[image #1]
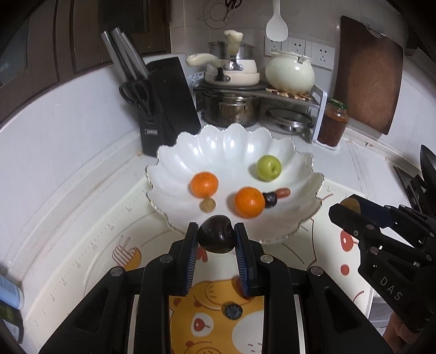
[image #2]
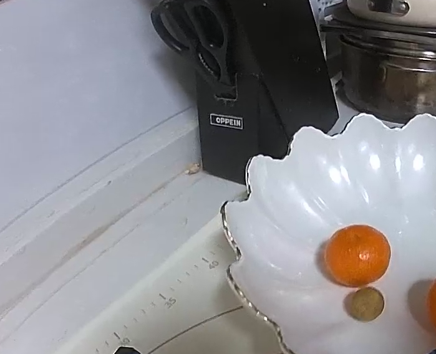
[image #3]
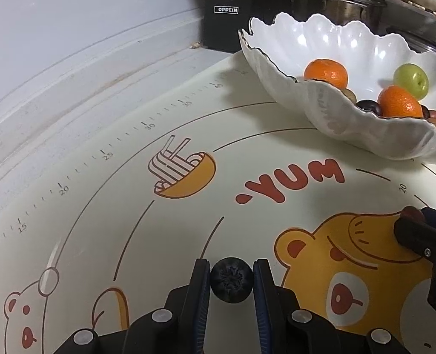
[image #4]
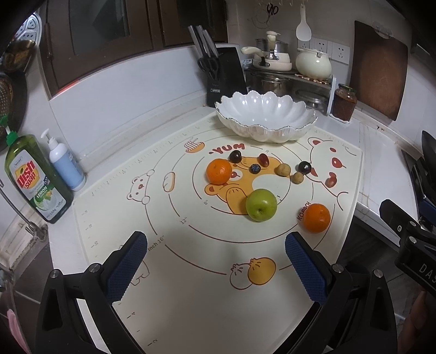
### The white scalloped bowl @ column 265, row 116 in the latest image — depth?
497 mm

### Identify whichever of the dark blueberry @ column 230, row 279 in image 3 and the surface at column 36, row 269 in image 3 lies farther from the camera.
the surface at column 36, row 269 in image 3

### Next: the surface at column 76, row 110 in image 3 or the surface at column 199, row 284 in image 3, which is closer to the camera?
the surface at column 199, row 284 in image 3

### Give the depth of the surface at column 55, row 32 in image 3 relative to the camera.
234 mm

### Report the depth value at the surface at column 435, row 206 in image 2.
306 mm

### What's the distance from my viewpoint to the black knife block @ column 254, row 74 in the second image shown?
342 mm

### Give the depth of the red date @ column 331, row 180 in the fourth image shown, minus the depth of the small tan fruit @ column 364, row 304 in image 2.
57 mm

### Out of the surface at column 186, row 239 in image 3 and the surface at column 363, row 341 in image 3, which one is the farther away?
the surface at column 186, row 239 in image 3

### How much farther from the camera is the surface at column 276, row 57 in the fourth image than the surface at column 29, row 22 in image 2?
207 mm

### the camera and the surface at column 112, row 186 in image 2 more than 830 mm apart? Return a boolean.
false

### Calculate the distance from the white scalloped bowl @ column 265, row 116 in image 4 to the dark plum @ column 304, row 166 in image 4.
268 mm

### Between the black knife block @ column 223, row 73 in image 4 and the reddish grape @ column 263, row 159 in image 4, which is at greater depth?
the black knife block

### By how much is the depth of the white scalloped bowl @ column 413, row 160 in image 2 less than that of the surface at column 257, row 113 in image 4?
178 mm

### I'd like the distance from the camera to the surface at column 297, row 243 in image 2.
291 mm

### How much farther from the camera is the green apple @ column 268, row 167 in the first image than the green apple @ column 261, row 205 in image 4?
56 mm

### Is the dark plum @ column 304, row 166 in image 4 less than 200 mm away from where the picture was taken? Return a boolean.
false

